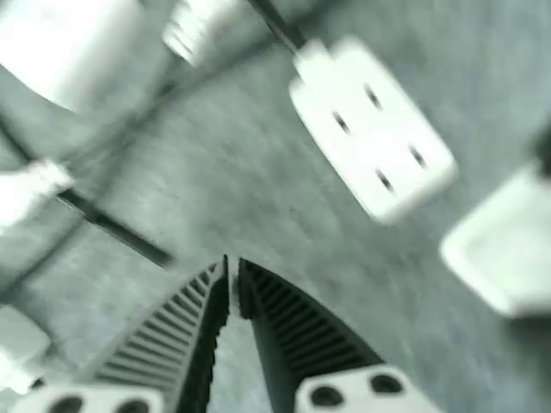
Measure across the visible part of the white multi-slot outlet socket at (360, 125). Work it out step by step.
Real span ~ 3.0 cm
Edge pixels: (323, 152), (405, 93)
Apparent span = sqrt((405 - 323)**2 + (152 - 93)**2) = 101 px
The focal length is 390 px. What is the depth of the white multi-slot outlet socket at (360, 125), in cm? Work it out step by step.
Distance = focal length * real span / apparent span = 390 * 3.0 / 101 = 11.6 cm
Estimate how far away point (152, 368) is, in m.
0.081
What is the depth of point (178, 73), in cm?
14.8
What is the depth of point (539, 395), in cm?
13.3
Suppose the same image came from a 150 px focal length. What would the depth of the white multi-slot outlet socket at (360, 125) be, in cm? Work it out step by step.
Distance = focal length * real span / apparent span = 150 * 3.0 / 101 = 4.5 cm
